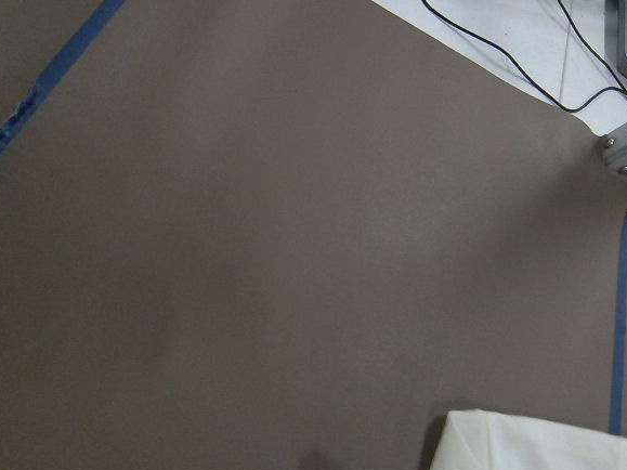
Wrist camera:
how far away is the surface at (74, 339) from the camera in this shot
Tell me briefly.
The depth of the surface at (74, 339) is 22.9 centimetres.
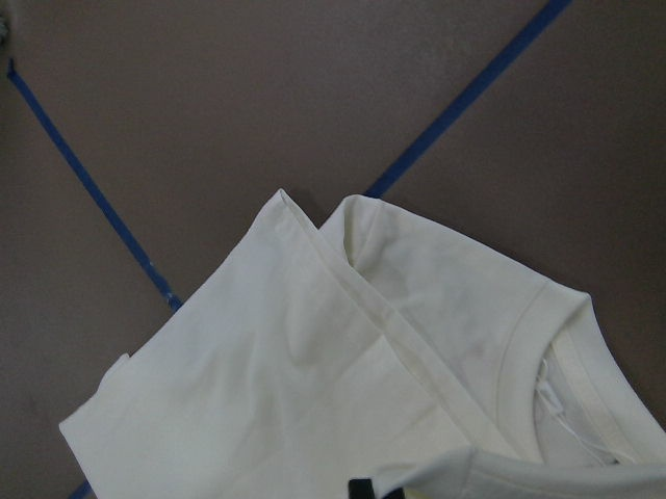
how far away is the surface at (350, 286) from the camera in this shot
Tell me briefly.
The depth of the surface at (350, 286) is 31.5 centimetres.
